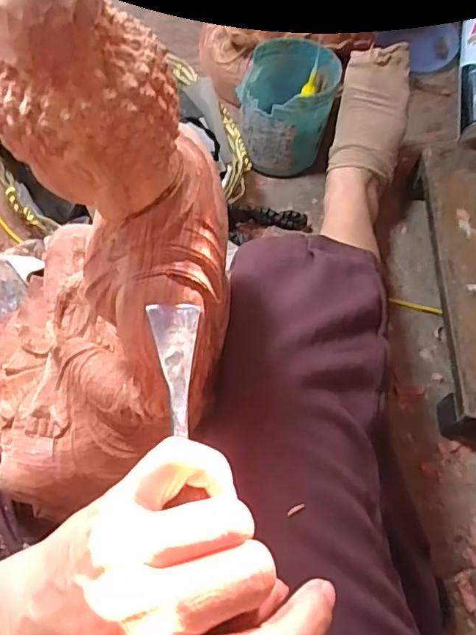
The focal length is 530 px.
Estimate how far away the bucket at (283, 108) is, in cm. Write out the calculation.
Edges: (289, 38), (289, 177)
Real size: about 17.2 cm
Size in pixels = 177 - 38 = 139 px
Distance = focal length * real size / size in pixels = 530 * 17.2 / 139 = 65.6 cm
